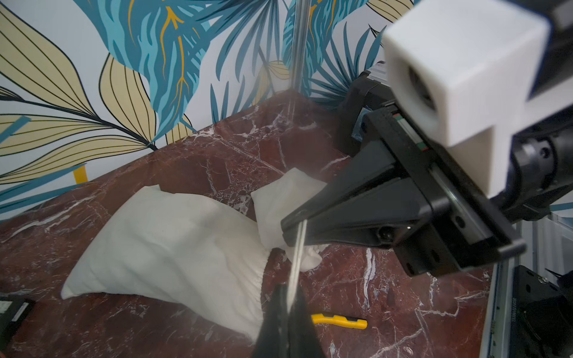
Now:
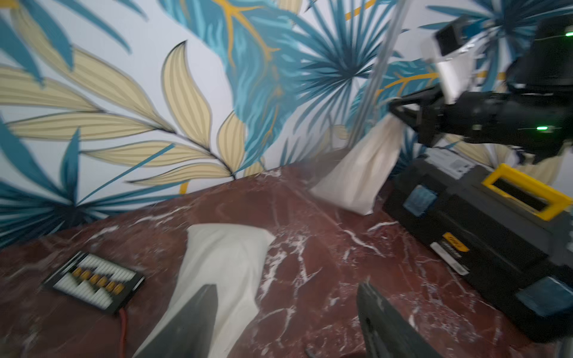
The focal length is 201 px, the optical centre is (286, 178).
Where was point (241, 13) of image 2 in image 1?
out of view
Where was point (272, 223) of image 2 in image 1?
[207, 190]
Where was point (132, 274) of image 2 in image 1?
[6, 304]
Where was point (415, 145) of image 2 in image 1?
[359, 68]
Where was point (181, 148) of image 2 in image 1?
[46, 120]
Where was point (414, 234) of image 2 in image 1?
hidden
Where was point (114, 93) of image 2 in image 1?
out of view
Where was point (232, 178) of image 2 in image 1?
[150, 150]
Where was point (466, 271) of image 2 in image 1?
hidden
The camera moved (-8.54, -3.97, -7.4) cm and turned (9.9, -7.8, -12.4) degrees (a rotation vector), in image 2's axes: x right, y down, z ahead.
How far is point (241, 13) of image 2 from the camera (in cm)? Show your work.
Match in image 1: out of view, so can't triangulate
Depth ~ 40.2 cm
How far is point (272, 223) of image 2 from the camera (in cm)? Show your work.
Match in image 1: (207, 190)
Lens distortion: small
With the camera's turn undone = (207, 190) rotated by (-9.9, 7.8, 12.4) degrees = (232, 210)
Disparity in x = 232 - 272 = -40 px
Pixels from centre = 232 - 286 = -54 px
Depth = (focal length * move right - pixels from centre * move ahead) / disparity = (201 * (-8.54) - (-54) * (-7.4)) / (-40) = (-1716.54 - 399.6) / (-40) = -2116.14 / (-40) = 52.9 cm
